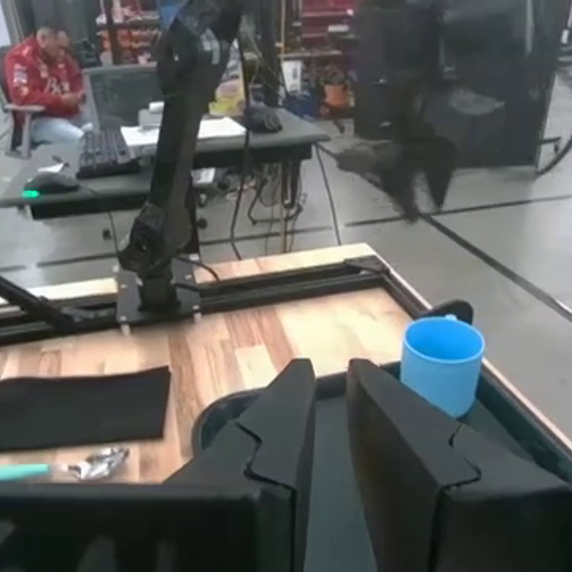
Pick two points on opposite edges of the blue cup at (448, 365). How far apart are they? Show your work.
Physical span ≈ 7.9 cm
Opposite edges: (402, 357), (478, 371)
Span in the image = √((478 - 402)² + (371 - 357)²) = 77 px
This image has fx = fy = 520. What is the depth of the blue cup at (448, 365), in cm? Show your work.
Depth = focal length · physical span / span in the image = 520 · 7.9 / 77 = 53.4 cm
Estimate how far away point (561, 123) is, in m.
4.888
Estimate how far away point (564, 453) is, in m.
0.503
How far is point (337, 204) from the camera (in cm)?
365.4
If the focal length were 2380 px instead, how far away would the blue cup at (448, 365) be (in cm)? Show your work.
Depth = focal length · physical span / span in the image = 2380 · 7.9 / 77 = 244.2 cm
